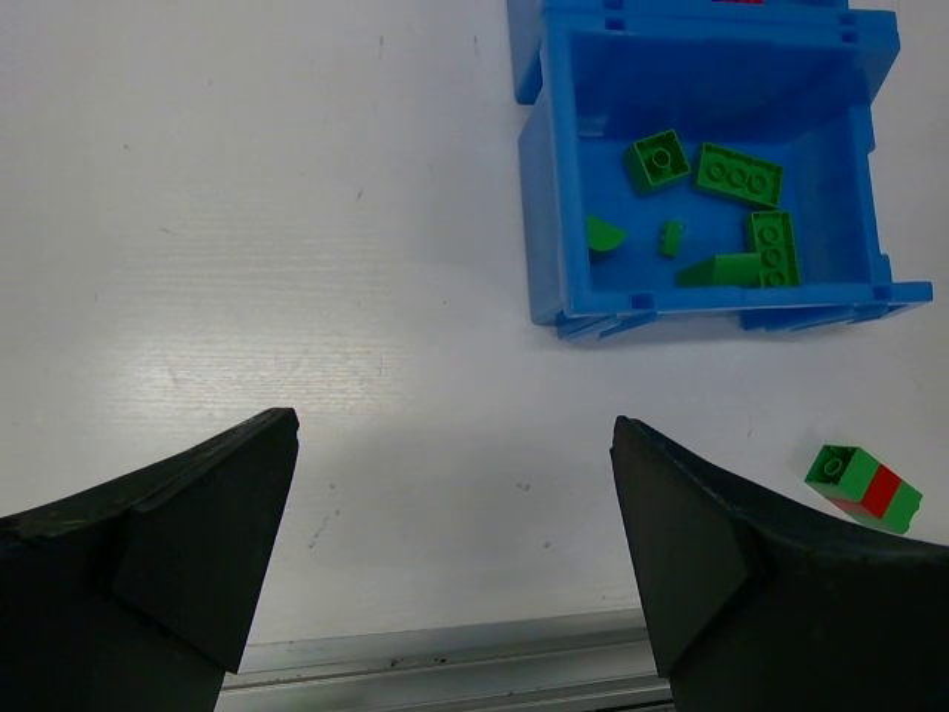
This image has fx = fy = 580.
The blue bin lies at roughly 0.339 meters from the camera.
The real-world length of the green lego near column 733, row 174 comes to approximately 0.061 meters.
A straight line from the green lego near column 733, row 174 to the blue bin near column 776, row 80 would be 0.075 meters long.
